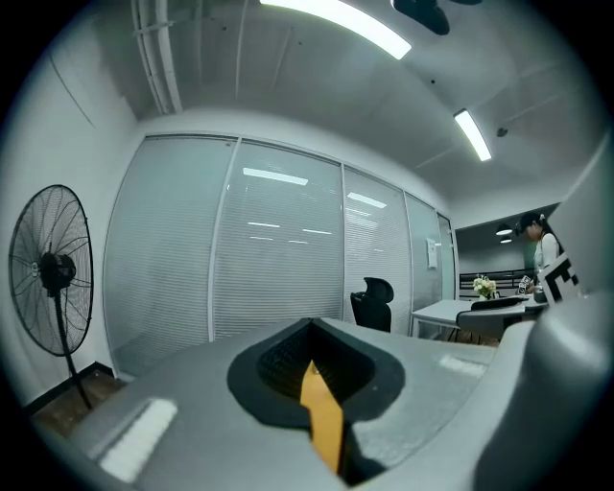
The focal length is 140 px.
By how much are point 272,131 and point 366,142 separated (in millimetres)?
1300

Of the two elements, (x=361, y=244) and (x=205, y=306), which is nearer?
(x=205, y=306)

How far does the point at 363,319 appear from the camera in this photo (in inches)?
39.13

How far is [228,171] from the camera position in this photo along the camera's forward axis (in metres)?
1.02

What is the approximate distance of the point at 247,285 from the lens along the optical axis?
976 millimetres

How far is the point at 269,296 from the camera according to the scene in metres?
1.01

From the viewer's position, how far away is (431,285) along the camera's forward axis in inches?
69.95

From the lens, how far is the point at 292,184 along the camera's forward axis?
47.32 inches

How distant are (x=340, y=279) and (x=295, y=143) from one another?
1.41m

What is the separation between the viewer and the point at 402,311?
4.820 feet

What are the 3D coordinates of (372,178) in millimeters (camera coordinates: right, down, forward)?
(778, -846, 1590)

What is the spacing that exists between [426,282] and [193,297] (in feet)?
8.75

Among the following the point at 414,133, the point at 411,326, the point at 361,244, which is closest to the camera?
the point at 361,244

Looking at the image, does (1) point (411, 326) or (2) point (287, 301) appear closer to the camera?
(2) point (287, 301)

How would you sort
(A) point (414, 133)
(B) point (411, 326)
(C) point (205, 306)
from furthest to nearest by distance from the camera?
(A) point (414, 133) → (B) point (411, 326) → (C) point (205, 306)

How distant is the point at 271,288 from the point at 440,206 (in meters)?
3.44

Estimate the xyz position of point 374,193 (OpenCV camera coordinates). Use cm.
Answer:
(76.8, -64.2, 155.3)

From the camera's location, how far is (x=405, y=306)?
149.8 cm

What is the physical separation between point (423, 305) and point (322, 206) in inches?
76.63

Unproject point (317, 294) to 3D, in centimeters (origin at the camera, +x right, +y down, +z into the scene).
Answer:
(6.5, 38.3, 114.0)

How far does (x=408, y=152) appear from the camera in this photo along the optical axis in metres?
2.03

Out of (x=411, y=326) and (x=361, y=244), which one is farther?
(x=411, y=326)

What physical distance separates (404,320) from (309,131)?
2.48 m
